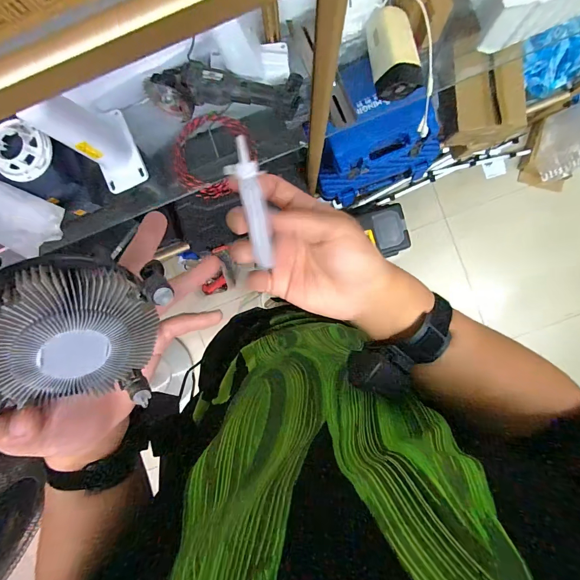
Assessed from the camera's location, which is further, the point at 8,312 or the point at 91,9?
the point at 91,9

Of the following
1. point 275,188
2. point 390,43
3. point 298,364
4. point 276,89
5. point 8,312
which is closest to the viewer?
point 8,312

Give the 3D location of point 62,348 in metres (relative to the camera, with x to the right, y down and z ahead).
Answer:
(-0.122, 0.031, 0.178)

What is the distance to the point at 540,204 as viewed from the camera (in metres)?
1.59

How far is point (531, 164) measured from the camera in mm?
1446

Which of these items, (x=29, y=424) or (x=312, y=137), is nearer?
(x=29, y=424)

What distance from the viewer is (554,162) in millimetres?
1410

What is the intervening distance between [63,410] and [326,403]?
0.646ft

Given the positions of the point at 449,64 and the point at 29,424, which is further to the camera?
the point at 449,64

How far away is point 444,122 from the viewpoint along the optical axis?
106.1cm

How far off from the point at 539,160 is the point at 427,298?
1.58 m

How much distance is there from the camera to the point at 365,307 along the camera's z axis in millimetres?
274

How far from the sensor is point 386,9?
66.9 cm

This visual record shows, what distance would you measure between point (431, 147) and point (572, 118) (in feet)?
2.44

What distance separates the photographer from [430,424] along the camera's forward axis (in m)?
0.28

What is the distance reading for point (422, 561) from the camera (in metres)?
0.17

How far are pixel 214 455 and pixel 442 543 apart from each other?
16.6 cm

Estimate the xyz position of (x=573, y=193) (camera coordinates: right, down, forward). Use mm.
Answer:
(1261, -430, 1480)

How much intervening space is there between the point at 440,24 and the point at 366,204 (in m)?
0.76

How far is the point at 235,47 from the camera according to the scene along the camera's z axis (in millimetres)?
670

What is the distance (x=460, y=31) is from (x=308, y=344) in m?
1.05

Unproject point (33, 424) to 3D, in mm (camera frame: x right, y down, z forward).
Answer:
(-138, 72, 177)

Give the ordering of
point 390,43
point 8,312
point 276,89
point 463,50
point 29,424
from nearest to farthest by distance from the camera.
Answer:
point 8,312 < point 29,424 < point 390,43 < point 276,89 < point 463,50
